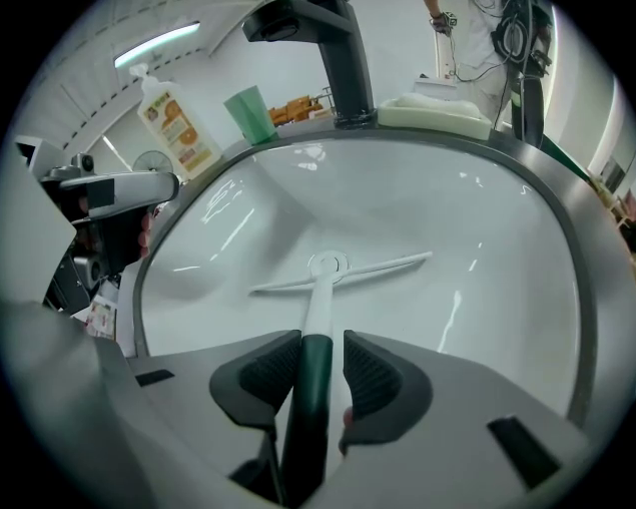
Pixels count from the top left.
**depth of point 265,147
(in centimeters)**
That's 22cm.

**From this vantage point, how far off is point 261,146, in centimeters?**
23cm, roughly.

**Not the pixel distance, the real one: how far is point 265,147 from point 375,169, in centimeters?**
Straight line: 18cm.

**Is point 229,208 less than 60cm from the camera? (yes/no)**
yes

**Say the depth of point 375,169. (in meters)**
The camera is 0.17m from point 375,169.

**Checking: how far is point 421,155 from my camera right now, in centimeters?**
Maybe 12cm.

